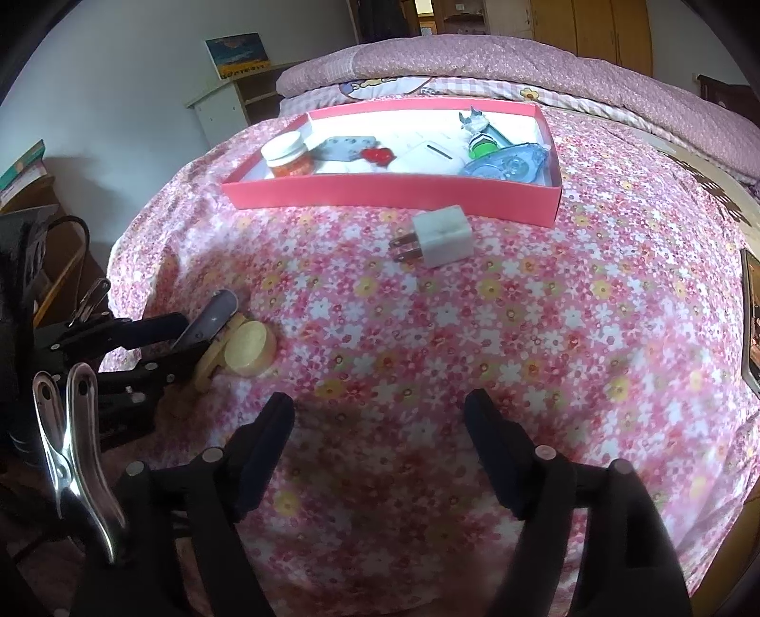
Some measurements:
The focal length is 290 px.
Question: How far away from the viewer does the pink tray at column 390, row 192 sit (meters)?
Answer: 0.18 meters

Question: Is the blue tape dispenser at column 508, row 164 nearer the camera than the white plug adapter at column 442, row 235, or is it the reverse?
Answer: the white plug adapter

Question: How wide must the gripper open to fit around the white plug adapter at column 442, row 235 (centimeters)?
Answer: 3 centimeters

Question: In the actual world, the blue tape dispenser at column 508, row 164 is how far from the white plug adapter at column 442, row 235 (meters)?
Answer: 0.09 meters

